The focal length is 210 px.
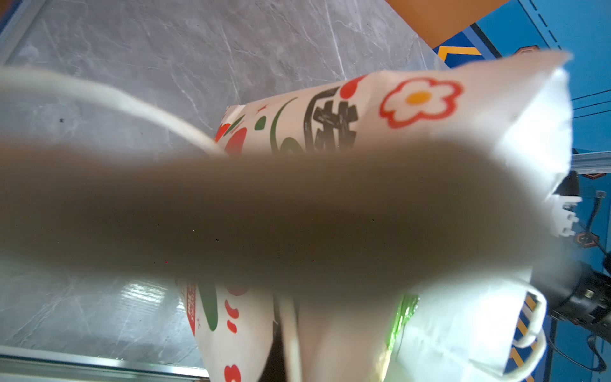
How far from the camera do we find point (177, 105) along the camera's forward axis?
29.9 cm

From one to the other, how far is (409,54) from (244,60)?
14.77 inches

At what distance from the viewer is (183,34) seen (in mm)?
303

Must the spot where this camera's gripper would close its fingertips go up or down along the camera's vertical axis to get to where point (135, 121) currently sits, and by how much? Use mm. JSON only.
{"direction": "up", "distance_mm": 132}

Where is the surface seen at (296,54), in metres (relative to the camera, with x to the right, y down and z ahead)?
(-0.003, -0.216, 0.371)

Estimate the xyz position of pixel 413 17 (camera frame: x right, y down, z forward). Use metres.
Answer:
(0.261, -0.358, 0.482)

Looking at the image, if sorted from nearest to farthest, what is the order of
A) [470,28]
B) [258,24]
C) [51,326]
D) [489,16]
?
[51,326] < [258,24] < [489,16] < [470,28]

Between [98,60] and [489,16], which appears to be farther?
[489,16]

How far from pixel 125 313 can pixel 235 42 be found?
15.16 inches

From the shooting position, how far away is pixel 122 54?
275 millimetres

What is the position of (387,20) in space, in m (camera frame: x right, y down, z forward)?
(0.191, -0.333, 0.455)

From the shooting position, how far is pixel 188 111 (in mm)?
304

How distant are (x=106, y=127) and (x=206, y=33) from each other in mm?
182

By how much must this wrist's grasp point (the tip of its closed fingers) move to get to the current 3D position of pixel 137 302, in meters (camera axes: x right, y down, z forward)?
(-0.208, 0.089, 0.184)

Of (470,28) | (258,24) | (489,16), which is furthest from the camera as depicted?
(470,28)

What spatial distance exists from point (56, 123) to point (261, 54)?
0.905ft

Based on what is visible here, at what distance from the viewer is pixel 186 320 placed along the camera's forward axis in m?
0.30

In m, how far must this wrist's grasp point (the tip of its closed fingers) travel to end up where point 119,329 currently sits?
0.31

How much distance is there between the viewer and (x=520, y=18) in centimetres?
41.5

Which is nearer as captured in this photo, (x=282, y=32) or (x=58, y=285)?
(x=58, y=285)

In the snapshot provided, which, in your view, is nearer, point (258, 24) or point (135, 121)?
point (135, 121)

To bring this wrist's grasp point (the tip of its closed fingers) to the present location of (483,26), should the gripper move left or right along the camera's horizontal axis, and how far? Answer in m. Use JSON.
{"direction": "right", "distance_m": 0.391}

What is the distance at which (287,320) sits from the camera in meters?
0.08

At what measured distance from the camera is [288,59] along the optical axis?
0.36 m

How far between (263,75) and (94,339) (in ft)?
1.32

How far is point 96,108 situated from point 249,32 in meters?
0.23

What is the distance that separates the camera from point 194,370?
0.30 m
